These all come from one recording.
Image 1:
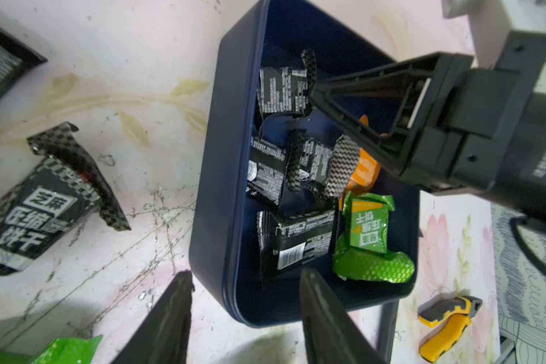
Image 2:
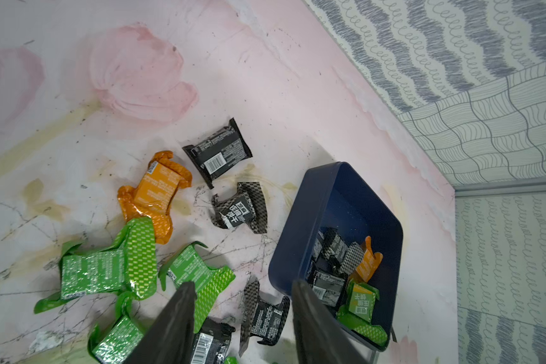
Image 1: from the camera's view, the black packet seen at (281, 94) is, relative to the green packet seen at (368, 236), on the left.
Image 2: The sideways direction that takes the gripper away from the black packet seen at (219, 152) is right.
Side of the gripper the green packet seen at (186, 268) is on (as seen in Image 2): left
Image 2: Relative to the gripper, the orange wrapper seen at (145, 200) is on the left.
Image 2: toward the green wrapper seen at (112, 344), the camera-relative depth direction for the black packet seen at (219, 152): closer
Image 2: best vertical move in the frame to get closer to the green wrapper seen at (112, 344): down
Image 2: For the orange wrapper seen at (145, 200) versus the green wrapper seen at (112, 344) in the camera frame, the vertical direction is up.
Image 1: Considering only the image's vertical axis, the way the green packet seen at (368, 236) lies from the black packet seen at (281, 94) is down.
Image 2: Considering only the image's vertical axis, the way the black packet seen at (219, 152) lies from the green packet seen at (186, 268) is up.
